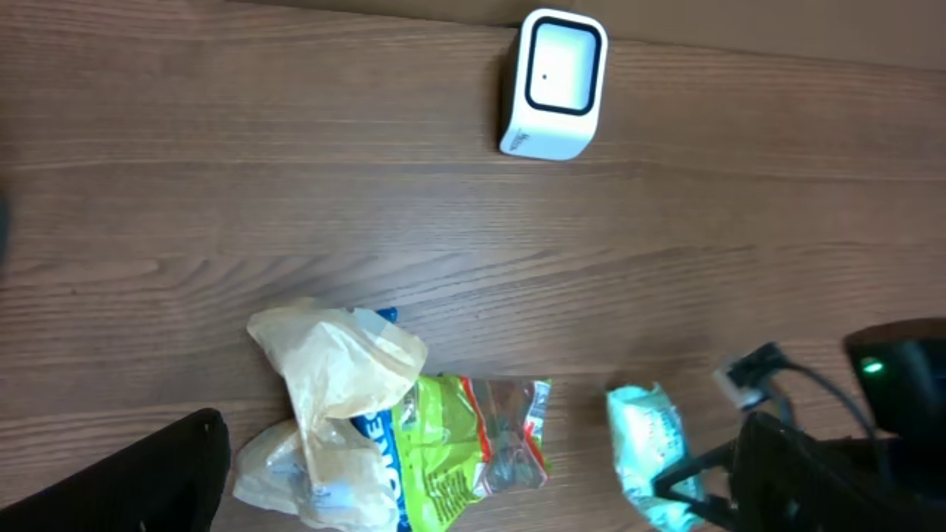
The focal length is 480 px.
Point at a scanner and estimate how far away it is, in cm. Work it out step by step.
Position in the image: (555, 84)
Endpoints: (511, 78), (600, 94)
Apparent size = √((600 − 511)² + (94 − 78)²) = 90 px
True size ≈ 9.2 cm
Depth = focal length × true size ÷ apparent size = 480 × 9.2 ÷ 90 = 49.1 cm
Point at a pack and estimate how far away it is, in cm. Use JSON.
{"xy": [648, 452], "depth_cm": 38.9}
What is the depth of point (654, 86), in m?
0.58
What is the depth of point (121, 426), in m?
0.39
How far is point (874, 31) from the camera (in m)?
0.60
